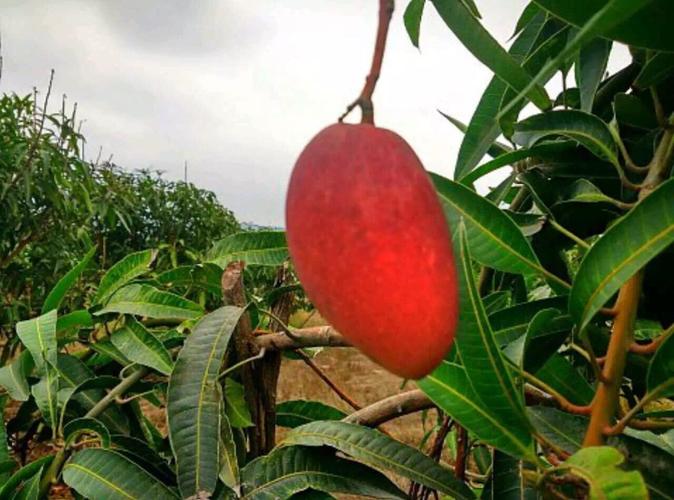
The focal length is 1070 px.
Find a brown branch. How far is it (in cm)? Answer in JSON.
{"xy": [302, 339], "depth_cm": 92.9}
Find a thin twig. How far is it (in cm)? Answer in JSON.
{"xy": [328, 381], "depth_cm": 106.6}
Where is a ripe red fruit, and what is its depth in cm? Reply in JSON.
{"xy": [374, 246], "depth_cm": 49.6}
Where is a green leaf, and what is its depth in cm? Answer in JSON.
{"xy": [485, 351], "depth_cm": 64.6}
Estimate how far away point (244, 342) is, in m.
0.94
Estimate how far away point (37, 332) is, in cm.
102.3
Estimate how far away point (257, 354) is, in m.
0.95
